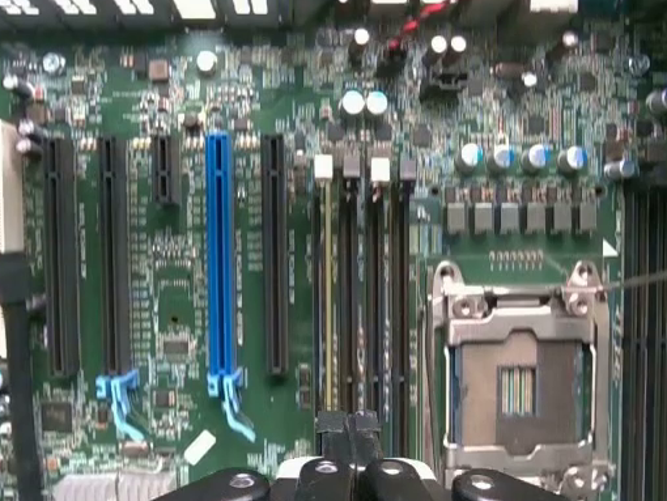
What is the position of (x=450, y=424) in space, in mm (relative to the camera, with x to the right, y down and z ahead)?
(46, 69, 202)

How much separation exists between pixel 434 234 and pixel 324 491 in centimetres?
12.8

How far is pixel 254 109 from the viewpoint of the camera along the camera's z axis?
201mm

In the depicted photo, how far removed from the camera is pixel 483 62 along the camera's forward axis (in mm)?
207

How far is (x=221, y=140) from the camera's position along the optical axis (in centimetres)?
19.0

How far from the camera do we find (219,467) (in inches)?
7.85

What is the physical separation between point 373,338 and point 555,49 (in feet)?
0.436

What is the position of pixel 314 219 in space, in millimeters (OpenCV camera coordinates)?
(-8, -12, 201)

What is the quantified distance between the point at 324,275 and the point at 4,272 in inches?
4.51

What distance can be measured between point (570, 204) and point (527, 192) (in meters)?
0.017

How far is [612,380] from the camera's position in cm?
21.0

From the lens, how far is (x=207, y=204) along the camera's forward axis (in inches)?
7.63

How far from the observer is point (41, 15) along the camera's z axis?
0.183 m

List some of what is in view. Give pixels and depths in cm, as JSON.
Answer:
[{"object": "motherboard", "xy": [177, 272], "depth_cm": 19.9}, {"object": "open processor socket", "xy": [519, 383], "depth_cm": 20.5}]

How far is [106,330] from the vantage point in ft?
0.635
